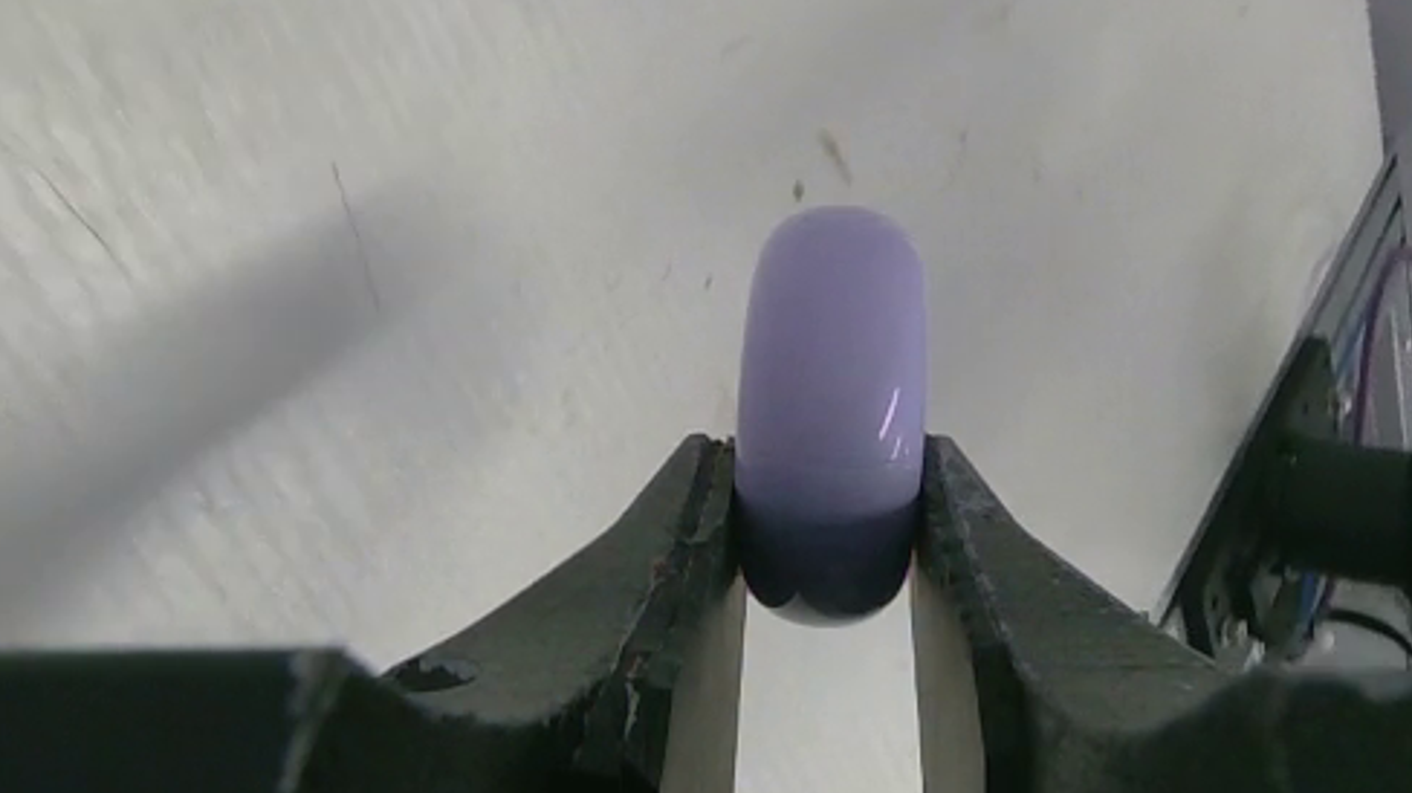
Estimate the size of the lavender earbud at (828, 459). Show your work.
Actual size ≈ 4.4 cm
Opposite edges: (820, 621), (842, 211)
Apparent size = √((842 - 820)² + (621 - 211)²) = 411 px
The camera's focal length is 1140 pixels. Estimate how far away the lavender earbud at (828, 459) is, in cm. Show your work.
Depth = focal length · actual size / apparent size = 1140 · 4.4 / 411 = 12.2 cm
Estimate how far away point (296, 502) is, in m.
0.171
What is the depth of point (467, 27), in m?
0.190
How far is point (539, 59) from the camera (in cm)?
20.2
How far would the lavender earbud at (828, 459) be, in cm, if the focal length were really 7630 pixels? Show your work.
Depth = focal length · actual size / apparent size = 7630 · 4.4 / 411 = 81.7 cm
